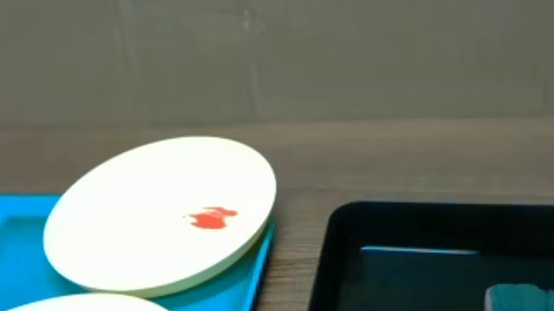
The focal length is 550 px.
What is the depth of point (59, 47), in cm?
65.6
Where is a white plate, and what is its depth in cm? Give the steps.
Location: (156, 221)
Opposite edges: (47, 256), (274, 180)
Apparent size = √((274 - 47)² + (256 - 180)²) = 239 px
True size ≈ 18.3 cm
Depth = focal length × true size / apparent size = 550 × 18.3 / 239 = 42.1 cm
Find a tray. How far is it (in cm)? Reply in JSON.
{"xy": [12, 280], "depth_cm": 41.4}
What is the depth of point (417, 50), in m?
0.58
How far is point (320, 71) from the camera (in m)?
0.61
